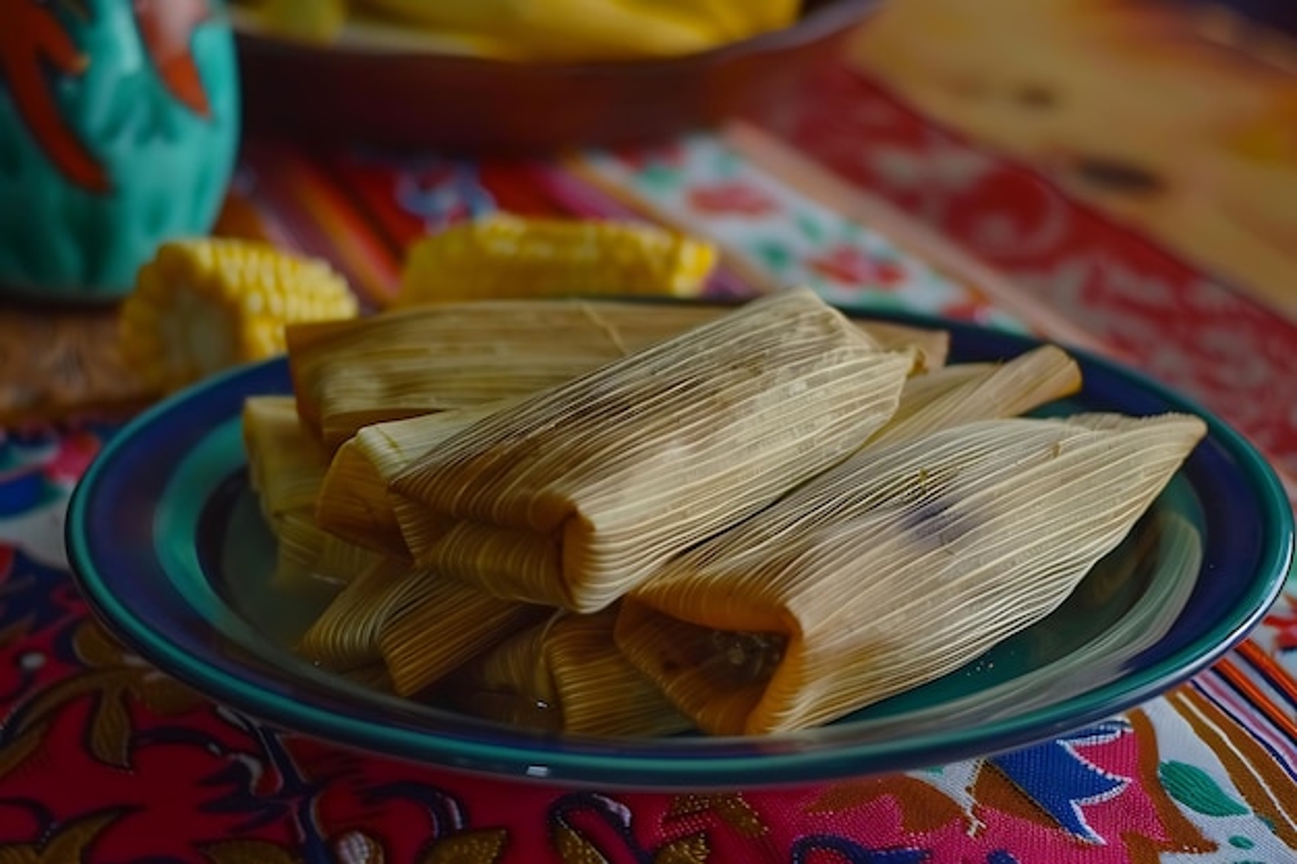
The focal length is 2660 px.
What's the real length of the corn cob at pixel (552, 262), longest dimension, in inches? My estimate is 3.4 inches.
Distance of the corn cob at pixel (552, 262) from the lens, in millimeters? Maybe 727 millimeters.
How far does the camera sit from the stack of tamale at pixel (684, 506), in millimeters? Close to 527 millimeters.
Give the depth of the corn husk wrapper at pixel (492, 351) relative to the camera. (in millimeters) Close to 597 millimeters.
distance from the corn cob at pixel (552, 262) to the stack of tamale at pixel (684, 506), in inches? Approximately 8.3 inches.
